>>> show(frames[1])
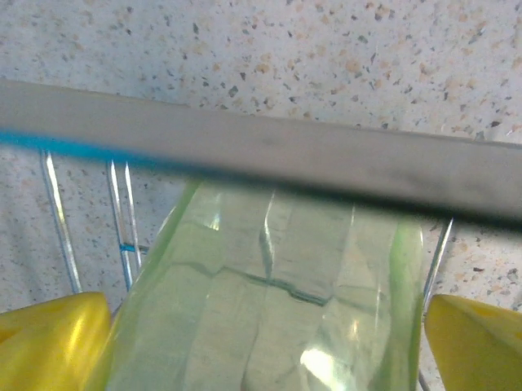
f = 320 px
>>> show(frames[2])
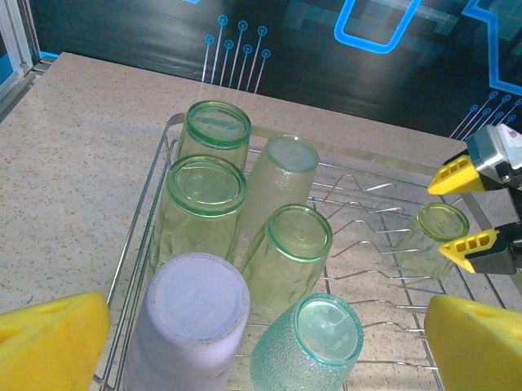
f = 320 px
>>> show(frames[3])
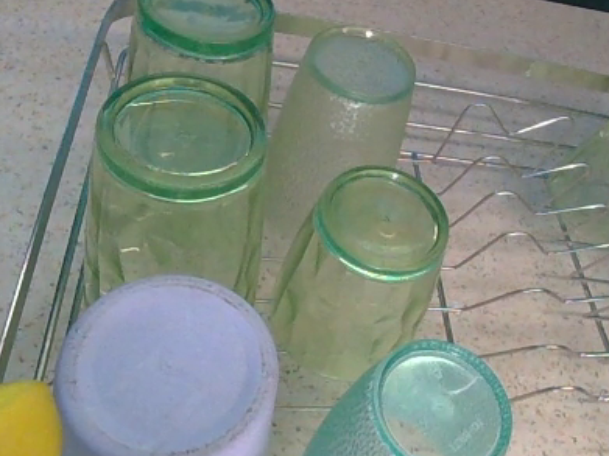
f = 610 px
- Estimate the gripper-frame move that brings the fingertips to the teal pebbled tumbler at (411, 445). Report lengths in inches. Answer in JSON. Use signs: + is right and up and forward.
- {"right_in": 0.7, "up_in": -3.7, "forward_in": 3.0}
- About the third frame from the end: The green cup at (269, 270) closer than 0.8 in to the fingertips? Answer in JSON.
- {"answer": false}
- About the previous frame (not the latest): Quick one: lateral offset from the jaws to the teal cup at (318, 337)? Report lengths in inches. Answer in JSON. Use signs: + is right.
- {"right_in": 1.4}
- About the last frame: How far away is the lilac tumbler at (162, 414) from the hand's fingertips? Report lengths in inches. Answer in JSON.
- {"answer_in": 3.4}
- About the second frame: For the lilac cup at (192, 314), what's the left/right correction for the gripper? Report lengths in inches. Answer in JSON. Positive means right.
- {"right_in": -1.6}
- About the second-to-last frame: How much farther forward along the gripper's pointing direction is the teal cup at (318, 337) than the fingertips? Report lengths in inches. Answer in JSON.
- {"answer_in": 3.2}
